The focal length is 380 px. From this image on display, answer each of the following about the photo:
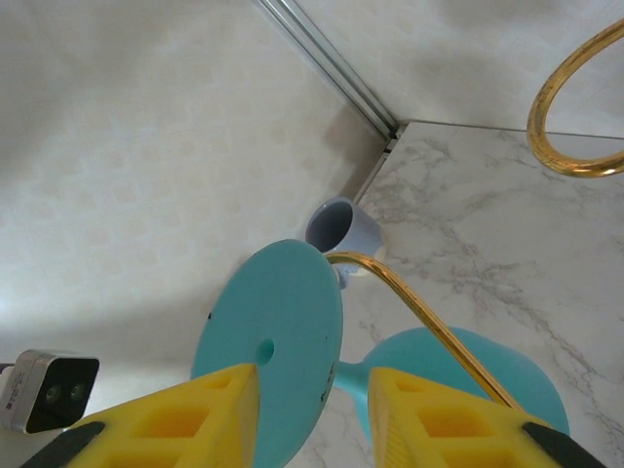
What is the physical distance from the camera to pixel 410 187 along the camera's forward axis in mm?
589

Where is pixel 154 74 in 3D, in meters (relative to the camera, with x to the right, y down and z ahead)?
(-0.208, -0.215, 0.504)

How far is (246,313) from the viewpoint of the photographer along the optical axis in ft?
0.447

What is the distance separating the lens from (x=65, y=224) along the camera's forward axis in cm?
49.8

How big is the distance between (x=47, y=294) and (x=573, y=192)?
66.1cm

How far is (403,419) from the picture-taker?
0.215 feet

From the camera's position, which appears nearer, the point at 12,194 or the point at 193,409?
the point at 193,409

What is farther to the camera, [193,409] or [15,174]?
[15,174]

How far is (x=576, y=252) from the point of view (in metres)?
0.388

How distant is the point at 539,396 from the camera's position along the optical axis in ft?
0.593

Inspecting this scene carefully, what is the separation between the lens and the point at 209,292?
25.35 inches

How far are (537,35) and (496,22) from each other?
0.129ft

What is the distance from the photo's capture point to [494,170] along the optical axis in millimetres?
500

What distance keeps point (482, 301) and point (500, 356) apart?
27.3 cm

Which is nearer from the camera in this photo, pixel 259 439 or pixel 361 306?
pixel 259 439

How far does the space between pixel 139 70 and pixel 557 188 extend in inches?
20.84

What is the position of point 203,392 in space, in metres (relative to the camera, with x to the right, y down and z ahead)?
(-0.021, 0.031, 0.075)
